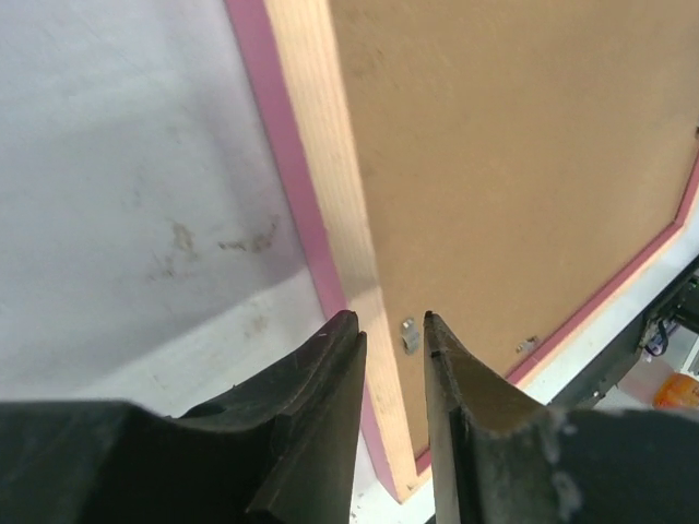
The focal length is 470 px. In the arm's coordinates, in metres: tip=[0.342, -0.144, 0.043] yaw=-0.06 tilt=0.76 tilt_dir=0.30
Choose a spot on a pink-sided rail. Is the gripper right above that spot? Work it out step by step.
Pink-sided rail: pixel (298, 169)
Where the gripper would land: (351, 290)
Error right in the image ~ -0.010 m
Error up in the image ~ 0.045 m
Image right, in the arm's axes = (cos(yaw), sin(yaw)) = (cos(-0.06), sin(-0.06)) = (0.998, -0.060)
Image up, in the arm's axes = (-sin(yaw), cos(yaw)) = (0.060, 0.998)
Move = error right * image right + error up * image up = -0.010 * (0.998, -0.060) + 0.045 * (0.060, 0.998) = (-0.007, 0.046) m
Goal = tip + move = (0.342, -0.144) + (-0.007, 0.046) = (0.335, -0.098) m
Distance to move = sqrt((-0.007)**2 + 0.046**2) = 0.047 m
Lined up (within 0.02 m)? 0.047 >= 0.02, so no
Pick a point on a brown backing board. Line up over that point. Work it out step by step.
Brown backing board: pixel (526, 103)
Where the gripper would land: (351, 290)
Error right in the image ~ 0.100 m
Error up in the image ~ 0.041 m
Image right, in the arm's axes = (cos(yaw), sin(yaw)) = (cos(-0.06), sin(-0.06)) = (0.998, -0.060)
Image up, in the arm's axes = (-sin(yaw), cos(yaw)) = (0.060, 0.998)
Move = error right * image right + error up * image up = 0.100 * (0.998, -0.060) + 0.041 * (0.060, 0.998) = (0.102, 0.035) m
Goal = tip + move = (0.342, -0.144) + (0.102, 0.035) = (0.444, -0.109) m
Distance to move = sqrt(0.102**2 + 0.035**2) = 0.108 m
Lined up to begin with (within 0.02 m)? 0.108 >= 0.02, so no
